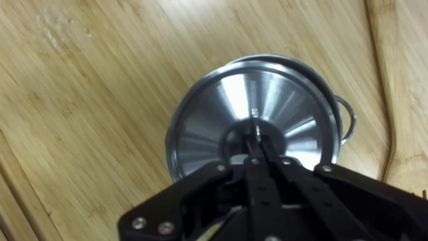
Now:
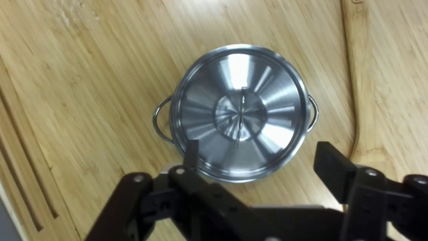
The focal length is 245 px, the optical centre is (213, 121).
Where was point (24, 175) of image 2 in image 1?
[19, 229]
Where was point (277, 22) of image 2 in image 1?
[295, 24]
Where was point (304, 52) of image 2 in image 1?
[328, 54]
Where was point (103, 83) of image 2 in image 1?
[102, 110]
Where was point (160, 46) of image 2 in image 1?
[165, 61]
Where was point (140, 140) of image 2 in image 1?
[151, 170]
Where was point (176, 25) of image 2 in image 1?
[181, 36]
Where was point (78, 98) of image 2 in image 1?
[74, 129]
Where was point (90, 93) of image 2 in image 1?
[88, 123]
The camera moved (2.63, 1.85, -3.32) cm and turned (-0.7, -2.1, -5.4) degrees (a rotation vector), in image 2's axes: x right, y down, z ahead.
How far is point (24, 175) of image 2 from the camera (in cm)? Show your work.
In image 1: (19, 229)
Lens distortion: small
Corrected for the turn = (19, 229) rotated by (0.7, 2.1, 5.4) degrees = (25, 205)
Disparity in y = 205 - 175 = 30 px
Pixels from centre = 205 - 121 = 84 px
Depth = (focal length × move down - pixels from centre × move ahead) / disparity = (245 × 1.85 - 84 × (-3.32)) / 30 = (453.25 - (-278.88)) / 30 = 732.13 / 30 = 24.4 cm
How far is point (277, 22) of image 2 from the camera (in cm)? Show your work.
In image 1: (295, 24)
Lens distortion: small
Corrected for the turn = (295, 24) rotated by (0.7, 2.1, 5.4) degrees = (315, 28)
Disparity in x = 315 - 277 = 38 px
Pixels from centre = 315 - 213 = 102 px
Depth = (focal length × move right - pixels from centre × move ahead) / disparity = (245 × 2.63 - 102 × (-3.32)) / 38 = (644.35 - (-338.64)) / 38 = 982.99 / 38 = 25.9 cm
